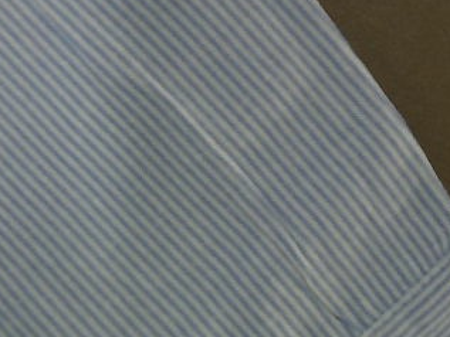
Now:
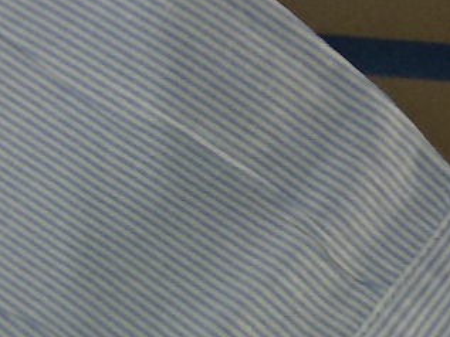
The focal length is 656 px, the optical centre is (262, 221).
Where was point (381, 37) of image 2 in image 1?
out of view
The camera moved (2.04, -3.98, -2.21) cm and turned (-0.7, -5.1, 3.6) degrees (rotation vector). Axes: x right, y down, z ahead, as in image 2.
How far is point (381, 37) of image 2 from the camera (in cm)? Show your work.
Same point in image 1: out of view, so can't triangulate
Depth by eye ≈ 17.6 cm
